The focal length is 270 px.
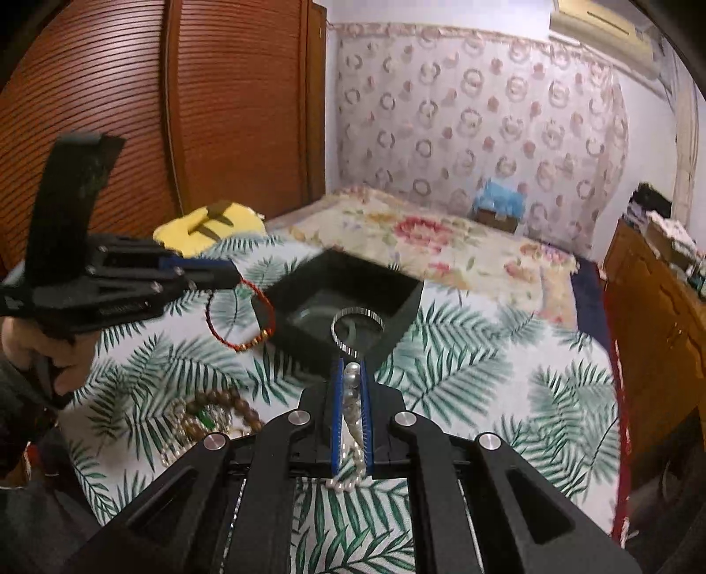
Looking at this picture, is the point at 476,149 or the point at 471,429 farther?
the point at 476,149

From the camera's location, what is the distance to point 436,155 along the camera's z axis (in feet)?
5.814

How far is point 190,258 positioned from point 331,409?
0.495 feet

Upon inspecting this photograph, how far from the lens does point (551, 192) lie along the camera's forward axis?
1437mm

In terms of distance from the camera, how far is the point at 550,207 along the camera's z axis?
1.494 meters

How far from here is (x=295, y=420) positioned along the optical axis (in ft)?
0.252

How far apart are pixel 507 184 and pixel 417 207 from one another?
89.4 cm

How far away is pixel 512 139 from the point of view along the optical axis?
141.7 centimetres

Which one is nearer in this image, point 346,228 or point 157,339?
point 157,339

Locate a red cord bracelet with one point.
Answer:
(240, 316)

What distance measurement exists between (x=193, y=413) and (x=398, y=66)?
228.6cm

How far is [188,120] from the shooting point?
0.660m

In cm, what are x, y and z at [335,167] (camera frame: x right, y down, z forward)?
(-14.6, -116.3, 222.9)

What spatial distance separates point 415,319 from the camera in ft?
1.024

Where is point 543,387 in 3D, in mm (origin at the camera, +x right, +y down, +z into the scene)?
(207, 96, 228)

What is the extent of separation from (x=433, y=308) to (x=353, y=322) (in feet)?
0.346

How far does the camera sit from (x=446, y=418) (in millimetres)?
215
